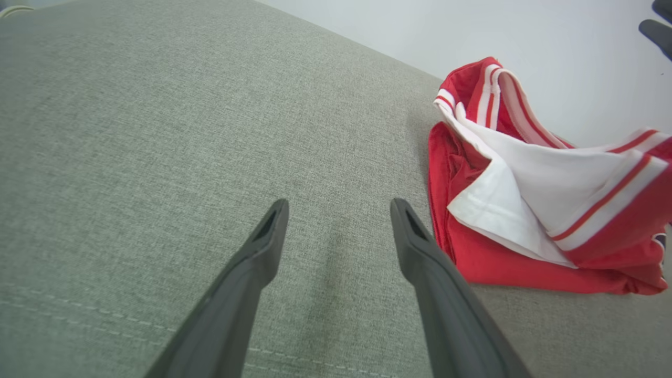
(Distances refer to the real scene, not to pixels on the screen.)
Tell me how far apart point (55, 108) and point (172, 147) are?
67 mm

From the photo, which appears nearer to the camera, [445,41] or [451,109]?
[451,109]

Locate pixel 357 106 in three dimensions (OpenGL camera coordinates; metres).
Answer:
(0.018, 0.085, -0.221)

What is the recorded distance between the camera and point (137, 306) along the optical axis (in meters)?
0.101

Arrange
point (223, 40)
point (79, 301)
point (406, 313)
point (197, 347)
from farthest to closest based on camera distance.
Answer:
point (223, 40) > point (406, 313) > point (79, 301) > point (197, 347)

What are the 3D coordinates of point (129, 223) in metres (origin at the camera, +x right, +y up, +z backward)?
(-0.096, -0.009, -0.116)

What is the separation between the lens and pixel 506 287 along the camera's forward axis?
16.9 cm

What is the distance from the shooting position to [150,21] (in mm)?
206

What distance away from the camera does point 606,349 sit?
0.539ft

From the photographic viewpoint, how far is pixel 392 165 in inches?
7.59

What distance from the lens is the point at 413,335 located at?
0.132 metres

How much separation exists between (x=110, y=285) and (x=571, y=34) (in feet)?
2.536

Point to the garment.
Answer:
(546, 199)

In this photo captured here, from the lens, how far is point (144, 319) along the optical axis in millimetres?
100

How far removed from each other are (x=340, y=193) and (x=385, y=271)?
5.4cm

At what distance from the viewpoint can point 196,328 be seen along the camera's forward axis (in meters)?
0.060

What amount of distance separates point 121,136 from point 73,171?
29mm

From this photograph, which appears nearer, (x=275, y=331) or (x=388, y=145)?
(x=275, y=331)
